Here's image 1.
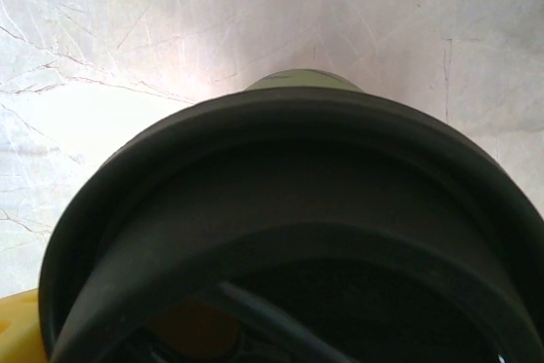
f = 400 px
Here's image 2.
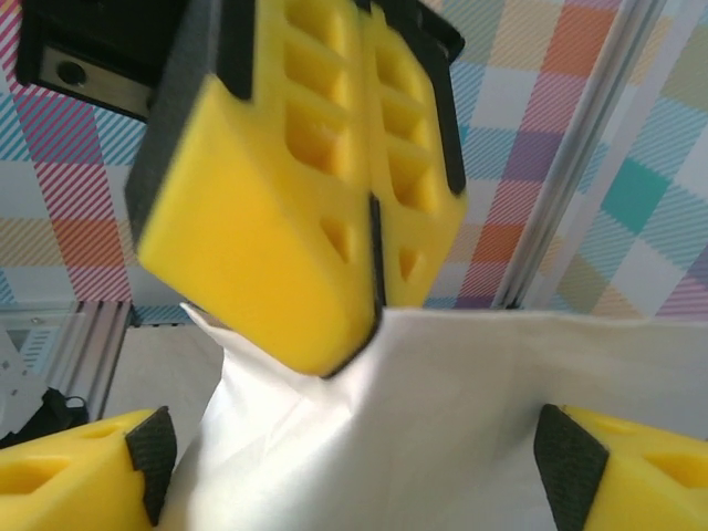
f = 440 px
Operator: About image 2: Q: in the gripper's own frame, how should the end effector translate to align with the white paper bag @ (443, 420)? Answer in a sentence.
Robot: Lining up the fingers on the white paper bag @ (443, 420) means moving them 1.5 cm to the right and 1.5 cm up.
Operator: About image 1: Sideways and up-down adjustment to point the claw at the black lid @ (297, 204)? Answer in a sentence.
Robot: The sideways and vertical offset from the gripper's axis to the black lid @ (297, 204) is 0.1 cm to the left and 4.2 cm up.
